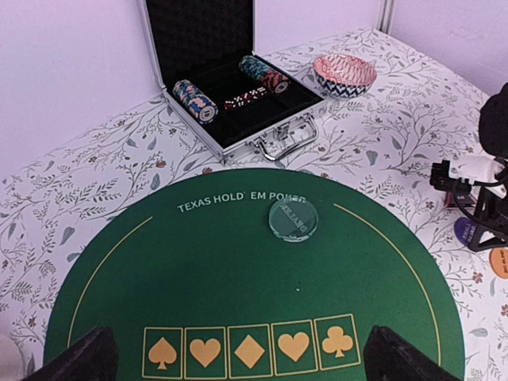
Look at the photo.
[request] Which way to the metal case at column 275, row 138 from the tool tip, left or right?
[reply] Right, as far as I can tell.
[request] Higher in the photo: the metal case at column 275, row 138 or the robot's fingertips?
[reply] In the photo, the metal case at column 275, row 138 appears higher than the robot's fingertips.
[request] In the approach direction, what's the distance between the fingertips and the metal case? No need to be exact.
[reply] 38cm ahead.
